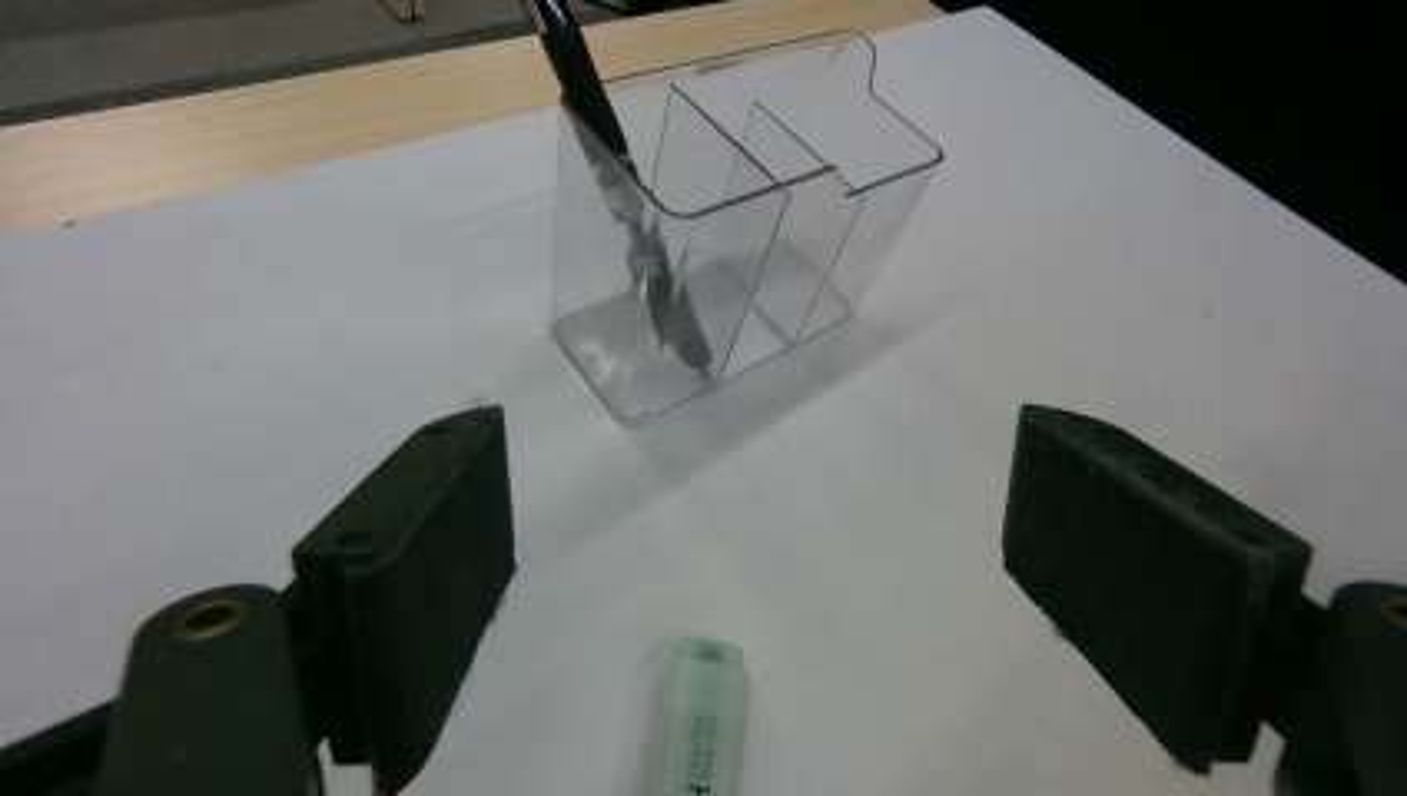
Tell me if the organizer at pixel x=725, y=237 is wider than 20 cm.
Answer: No.
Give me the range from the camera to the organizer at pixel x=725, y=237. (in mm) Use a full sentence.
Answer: The organizer at pixel x=725, y=237 is at a depth of 205 mm.
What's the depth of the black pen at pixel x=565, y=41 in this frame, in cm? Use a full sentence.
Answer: The black pen at pixel x=565, y=41 sits 19.3 cm from the camera.
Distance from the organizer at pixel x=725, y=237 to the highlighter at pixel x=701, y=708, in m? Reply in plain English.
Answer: Straight-line distance, the highlighter at pixel x=701, y=708 to the organizer at pixel x=725, y=237: 0.132 m.
